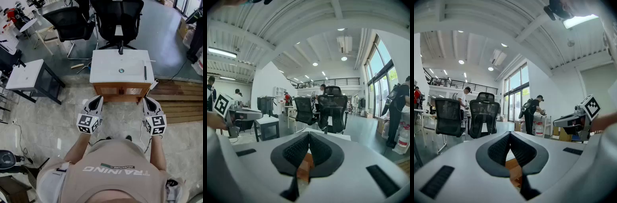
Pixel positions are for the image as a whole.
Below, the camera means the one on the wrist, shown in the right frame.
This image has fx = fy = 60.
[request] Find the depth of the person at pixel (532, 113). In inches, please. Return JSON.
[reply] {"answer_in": 74.5}
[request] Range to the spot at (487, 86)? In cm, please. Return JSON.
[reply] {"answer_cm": 601.4}
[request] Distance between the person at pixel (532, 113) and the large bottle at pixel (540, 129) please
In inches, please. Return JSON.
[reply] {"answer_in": 22.0}
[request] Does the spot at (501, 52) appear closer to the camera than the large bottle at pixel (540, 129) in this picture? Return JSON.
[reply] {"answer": false}
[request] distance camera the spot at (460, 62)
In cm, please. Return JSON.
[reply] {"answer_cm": 328.3}
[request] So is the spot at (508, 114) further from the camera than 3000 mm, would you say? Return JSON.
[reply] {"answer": true}
